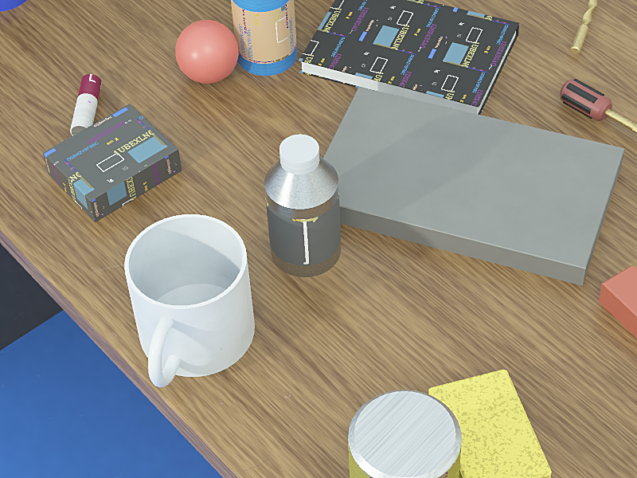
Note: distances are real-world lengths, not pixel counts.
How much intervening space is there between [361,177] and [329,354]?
16.8 cm

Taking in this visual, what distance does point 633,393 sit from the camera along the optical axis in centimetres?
109.4

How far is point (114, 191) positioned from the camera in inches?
47.83

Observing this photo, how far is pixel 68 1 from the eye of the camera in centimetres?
140.8

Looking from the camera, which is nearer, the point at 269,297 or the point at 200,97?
the point at 269,297

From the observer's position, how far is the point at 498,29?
52.64 inches

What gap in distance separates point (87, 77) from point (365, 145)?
0.871 feet

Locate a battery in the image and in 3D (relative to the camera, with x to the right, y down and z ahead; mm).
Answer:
(86, 103), at (-205, -120, 1291)

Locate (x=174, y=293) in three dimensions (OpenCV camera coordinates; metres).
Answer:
(-0.115, 0.044, 1.166)

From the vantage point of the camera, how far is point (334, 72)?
131.6cm

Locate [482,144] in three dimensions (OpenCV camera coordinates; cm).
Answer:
(13.8, -8.0, 123.4)

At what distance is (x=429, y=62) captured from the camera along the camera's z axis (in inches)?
51.64

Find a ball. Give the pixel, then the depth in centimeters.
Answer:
[206, 51], 128.5 centimeters

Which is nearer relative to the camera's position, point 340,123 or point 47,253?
point 47,253

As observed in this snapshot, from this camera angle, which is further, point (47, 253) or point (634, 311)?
point (47, 253)

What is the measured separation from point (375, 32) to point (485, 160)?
0.192m

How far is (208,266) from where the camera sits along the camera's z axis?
1153 millimetres

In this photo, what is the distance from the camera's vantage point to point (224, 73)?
1302mm

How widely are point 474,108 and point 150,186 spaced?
29.0 centimetres
